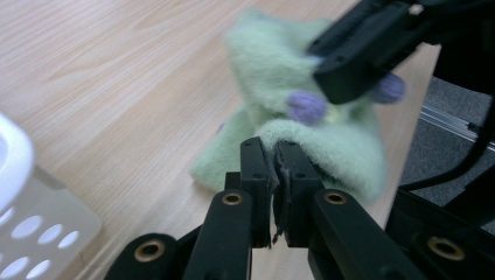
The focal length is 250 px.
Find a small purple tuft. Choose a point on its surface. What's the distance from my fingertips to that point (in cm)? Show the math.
Where the fingertips would meet: at (269, 156), depth: about 11.4 cm
Small purple tuft: at (306, 111), depth: about 9.7 cm
Forward = object depth - fingertip depth = 9.7 - 11.4 = -1.7 cm
Right of the fingertips: about 1.3 cm
Down from the fingertips: about -1.8 cm
Straight-line distance = sqrt(forward^2 + right^2 + down^2) = sqrt((-1.7)^2 + 1.3^2 + (-1.8)^2) = 2.8 cm
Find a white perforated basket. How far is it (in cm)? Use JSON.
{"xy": [50, 224], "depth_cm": 10.1}
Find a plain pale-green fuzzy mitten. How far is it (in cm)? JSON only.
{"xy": [286, 112], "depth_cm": 10.1}
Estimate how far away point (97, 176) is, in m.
0.158
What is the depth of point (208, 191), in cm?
15.9
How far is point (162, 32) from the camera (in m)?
0.236
